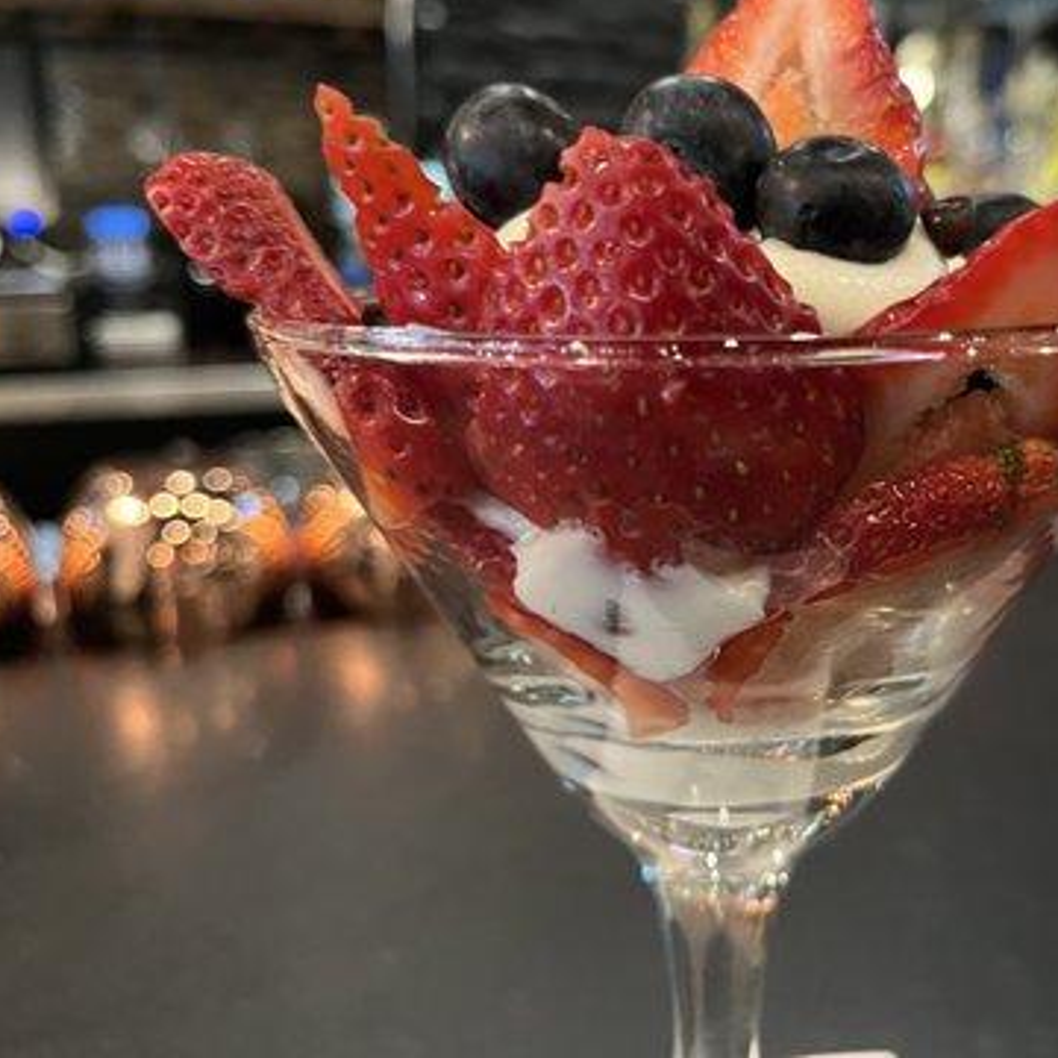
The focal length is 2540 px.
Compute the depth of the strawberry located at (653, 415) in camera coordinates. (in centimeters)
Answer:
24.6 centimeters
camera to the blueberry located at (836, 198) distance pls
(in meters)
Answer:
0.272 meters
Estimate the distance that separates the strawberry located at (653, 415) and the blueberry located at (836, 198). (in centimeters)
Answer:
4.0 centimeters
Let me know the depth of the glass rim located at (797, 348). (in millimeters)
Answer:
245 millimeters
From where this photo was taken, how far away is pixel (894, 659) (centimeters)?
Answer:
27.2 centimeters
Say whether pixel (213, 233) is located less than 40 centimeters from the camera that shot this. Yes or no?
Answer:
yes
